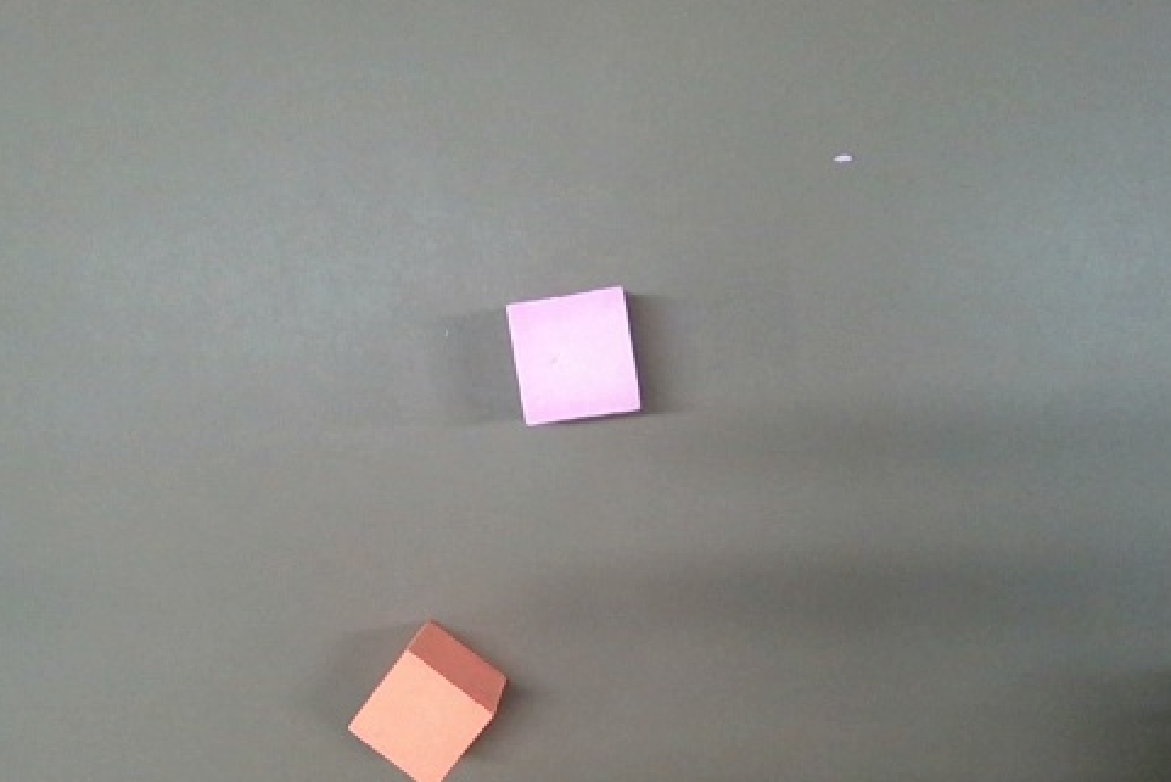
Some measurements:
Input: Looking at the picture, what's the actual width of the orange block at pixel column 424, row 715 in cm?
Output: About 5.9 centimeters.
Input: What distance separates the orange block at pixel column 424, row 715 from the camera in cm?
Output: About 51.9 centimeters.
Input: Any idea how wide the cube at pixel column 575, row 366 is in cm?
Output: About 5.8 centimeters.
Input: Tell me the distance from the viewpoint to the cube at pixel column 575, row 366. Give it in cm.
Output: About 48.2 centimeters.
